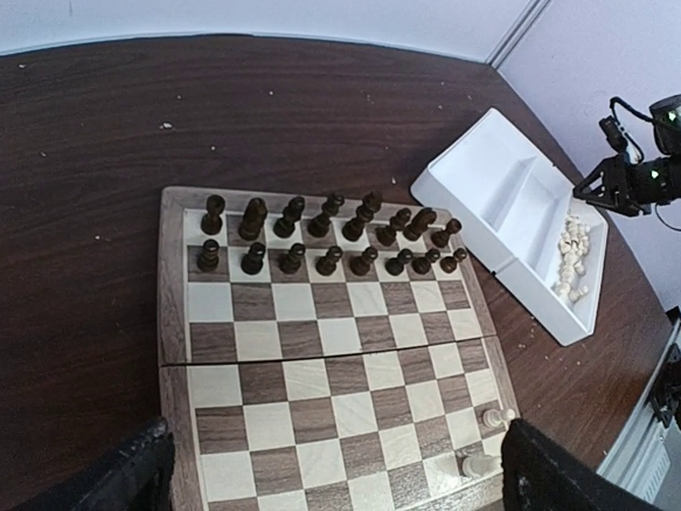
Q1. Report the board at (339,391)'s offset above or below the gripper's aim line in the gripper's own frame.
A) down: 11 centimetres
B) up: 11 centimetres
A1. A

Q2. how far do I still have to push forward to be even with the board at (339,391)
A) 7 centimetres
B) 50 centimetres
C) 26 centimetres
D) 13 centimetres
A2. D

